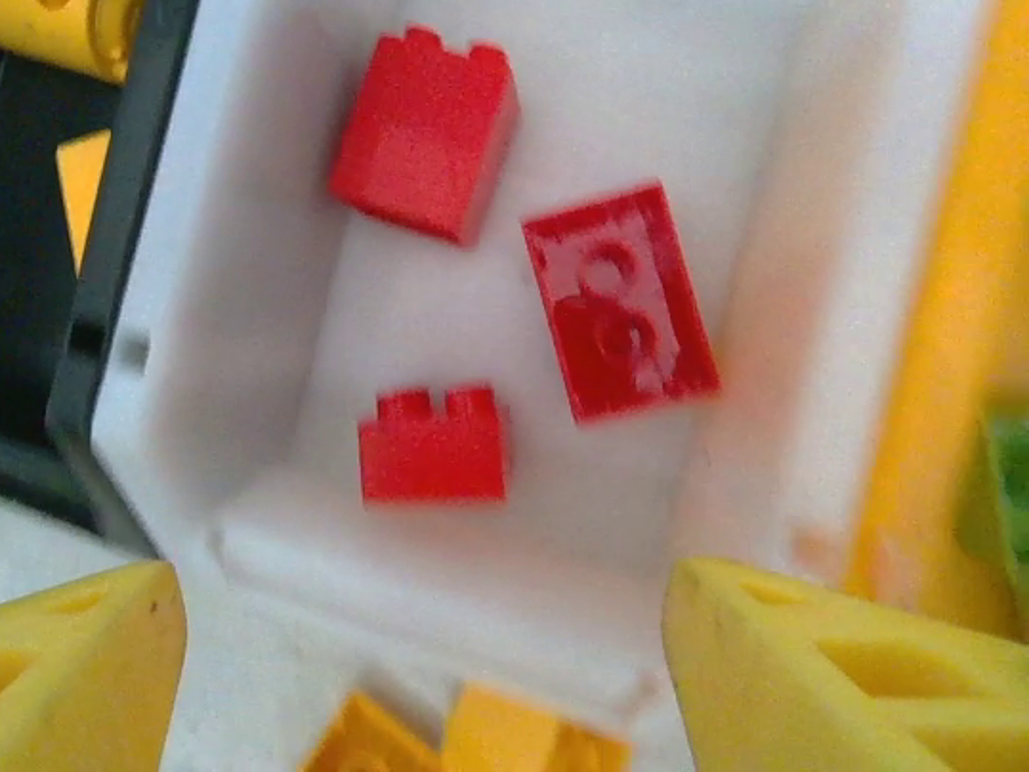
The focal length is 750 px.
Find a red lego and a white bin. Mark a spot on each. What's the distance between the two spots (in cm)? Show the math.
Red lego: at (438, 111), depth ≈ 16.6 cm
White bin: at (747, 31), depth ≈ 18.2 cm
Offset in the image plane ≈ 8.0 cm
Depth offset = 18.2 - 16.6 = 1.6 cm
Straight-line distance = √(offset in the image plane² + depth offset²) = √(8.0² + 1.6²) = 8.2 cm
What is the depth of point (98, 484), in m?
0.15
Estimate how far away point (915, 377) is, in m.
0.10
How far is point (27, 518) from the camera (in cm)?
22.4
